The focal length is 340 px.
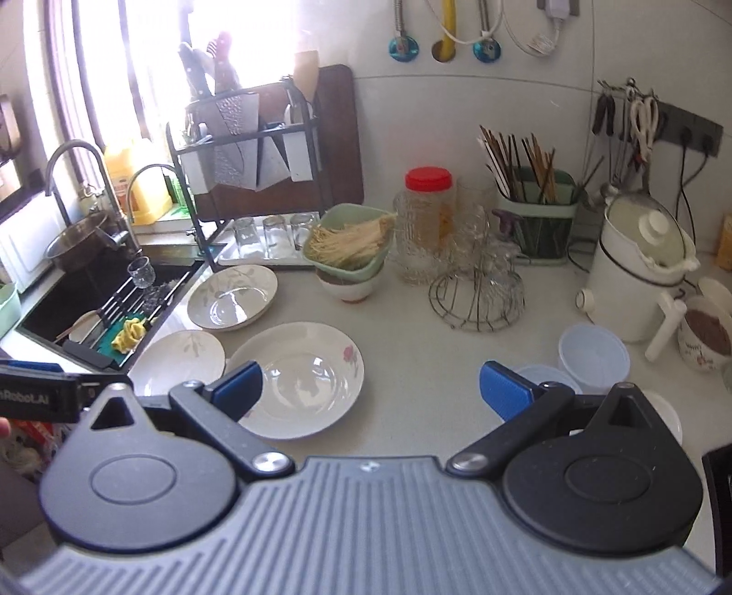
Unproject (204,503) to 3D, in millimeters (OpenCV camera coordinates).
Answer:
(-26, 35, 41)

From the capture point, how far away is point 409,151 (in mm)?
658

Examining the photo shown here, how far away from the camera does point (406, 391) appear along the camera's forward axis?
44.7 centimetres

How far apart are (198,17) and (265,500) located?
0.926 meters

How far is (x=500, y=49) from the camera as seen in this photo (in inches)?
19.04

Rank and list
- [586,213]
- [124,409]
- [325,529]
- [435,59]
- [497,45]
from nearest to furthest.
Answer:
[325,529] → [124,409] → [497,45] → [435,59] → [586,213]

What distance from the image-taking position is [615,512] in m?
0.034

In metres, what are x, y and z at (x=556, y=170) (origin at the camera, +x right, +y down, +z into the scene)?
(0.390, -0.235, 0.613)

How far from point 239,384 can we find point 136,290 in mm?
922

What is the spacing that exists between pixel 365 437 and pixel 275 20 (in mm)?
768

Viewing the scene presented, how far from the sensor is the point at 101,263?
89.9cm

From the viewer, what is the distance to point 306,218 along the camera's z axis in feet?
2.289

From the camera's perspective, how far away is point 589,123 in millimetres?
538

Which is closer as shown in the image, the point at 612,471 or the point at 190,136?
the point at 612,471

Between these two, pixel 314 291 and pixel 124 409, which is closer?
pixel 124 409

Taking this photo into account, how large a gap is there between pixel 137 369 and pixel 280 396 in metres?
0.262

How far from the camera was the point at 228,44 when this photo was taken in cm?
42.2

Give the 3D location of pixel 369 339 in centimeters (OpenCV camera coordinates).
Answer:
(-0.2, 9.2, 52.9)

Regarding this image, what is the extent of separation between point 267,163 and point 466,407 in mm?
523

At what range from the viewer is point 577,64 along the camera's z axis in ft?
1.546

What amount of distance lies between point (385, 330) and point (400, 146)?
0.375 m

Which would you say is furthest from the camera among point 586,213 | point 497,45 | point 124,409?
point 586,213

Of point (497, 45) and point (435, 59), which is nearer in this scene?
point (497, 45)
